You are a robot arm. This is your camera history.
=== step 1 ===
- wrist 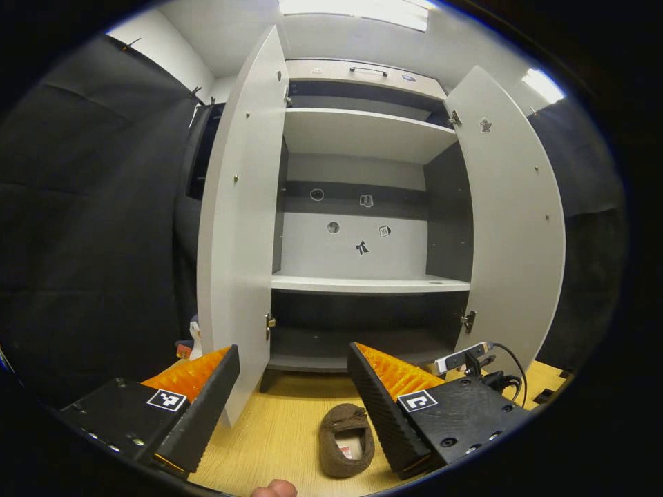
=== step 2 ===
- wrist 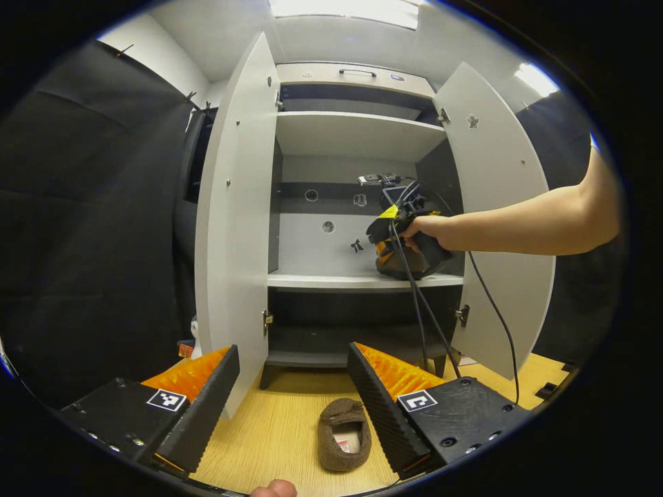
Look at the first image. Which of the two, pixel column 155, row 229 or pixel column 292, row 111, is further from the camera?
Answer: pixel column 155, row 229
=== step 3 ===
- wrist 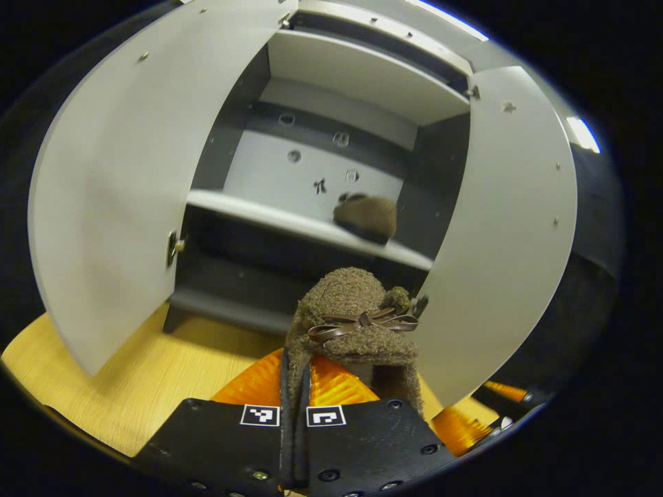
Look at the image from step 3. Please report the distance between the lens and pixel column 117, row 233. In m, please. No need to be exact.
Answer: 0.14
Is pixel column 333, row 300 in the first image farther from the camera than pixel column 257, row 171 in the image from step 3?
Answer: yes
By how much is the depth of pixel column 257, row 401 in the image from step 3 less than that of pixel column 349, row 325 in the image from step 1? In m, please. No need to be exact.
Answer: 0.62
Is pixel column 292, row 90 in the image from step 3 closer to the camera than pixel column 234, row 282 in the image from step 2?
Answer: no
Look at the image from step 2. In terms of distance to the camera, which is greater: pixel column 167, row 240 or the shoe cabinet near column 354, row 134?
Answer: pixel column 167, row 240
